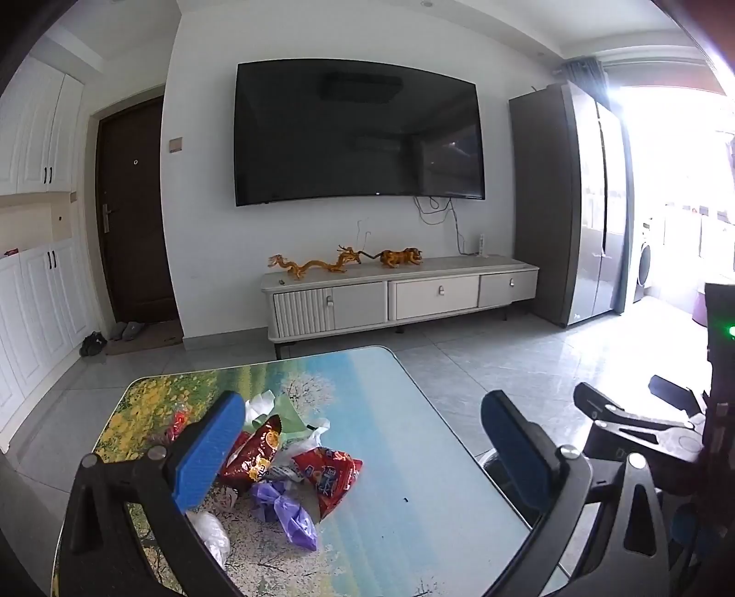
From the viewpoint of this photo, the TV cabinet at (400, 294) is 1.51 m away.
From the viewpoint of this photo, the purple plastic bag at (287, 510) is 0.21 m away.
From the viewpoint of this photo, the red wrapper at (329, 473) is 0.26 m away.
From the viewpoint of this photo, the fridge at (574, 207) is 1.35 m away.
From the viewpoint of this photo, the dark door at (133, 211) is 1.63 m away.
